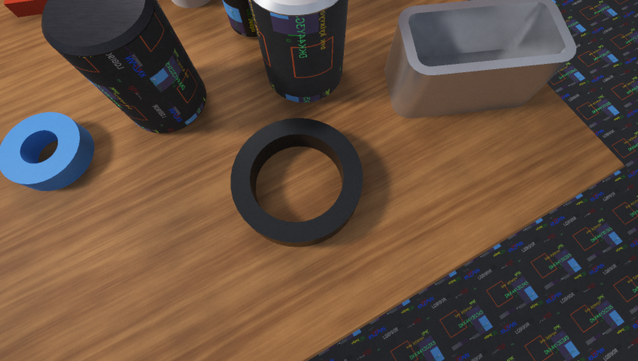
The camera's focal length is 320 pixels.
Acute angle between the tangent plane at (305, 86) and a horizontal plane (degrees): 90
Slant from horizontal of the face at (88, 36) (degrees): 0
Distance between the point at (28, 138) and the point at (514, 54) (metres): 0.454
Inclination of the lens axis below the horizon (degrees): 70
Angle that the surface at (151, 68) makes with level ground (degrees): 90
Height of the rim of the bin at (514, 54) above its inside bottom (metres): 0.055
